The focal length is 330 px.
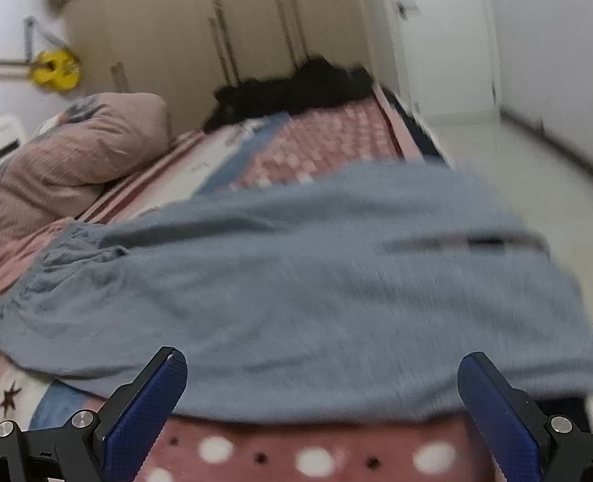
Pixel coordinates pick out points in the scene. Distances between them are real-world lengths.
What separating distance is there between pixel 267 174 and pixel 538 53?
2.098 meters

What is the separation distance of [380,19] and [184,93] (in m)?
1.547

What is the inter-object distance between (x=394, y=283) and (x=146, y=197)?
59.6cm

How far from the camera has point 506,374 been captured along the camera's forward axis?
131 mm

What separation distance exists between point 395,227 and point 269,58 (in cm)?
190.9

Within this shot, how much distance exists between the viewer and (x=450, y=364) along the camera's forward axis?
0.145 metres

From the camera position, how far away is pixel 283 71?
1836mm

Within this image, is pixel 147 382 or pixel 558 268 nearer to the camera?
pixel 147 382

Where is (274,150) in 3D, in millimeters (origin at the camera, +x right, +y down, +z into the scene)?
(-46, -181, 637)

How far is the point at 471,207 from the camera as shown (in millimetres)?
280

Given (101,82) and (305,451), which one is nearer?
(305,451)

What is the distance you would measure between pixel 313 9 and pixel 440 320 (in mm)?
2017

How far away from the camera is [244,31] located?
5.592ft

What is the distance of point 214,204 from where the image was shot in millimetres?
394

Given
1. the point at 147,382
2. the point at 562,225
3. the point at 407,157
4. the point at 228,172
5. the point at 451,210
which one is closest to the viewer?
the point at 147,382

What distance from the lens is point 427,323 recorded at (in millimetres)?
178

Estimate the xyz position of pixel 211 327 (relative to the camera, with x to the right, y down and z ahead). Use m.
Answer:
(-0.063, 0.063, 0.227)

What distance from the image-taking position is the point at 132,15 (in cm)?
163.6

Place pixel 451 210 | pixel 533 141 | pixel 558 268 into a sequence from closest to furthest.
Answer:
pixel 558 268, pixel 451 210, pixel 533 141

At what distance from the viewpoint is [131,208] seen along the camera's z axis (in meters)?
0.626

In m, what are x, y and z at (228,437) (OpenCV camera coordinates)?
(-0.040, 0.110, 0.157)

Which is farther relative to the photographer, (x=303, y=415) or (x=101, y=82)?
(x=101, y=82)

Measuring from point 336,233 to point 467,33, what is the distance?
2.679m
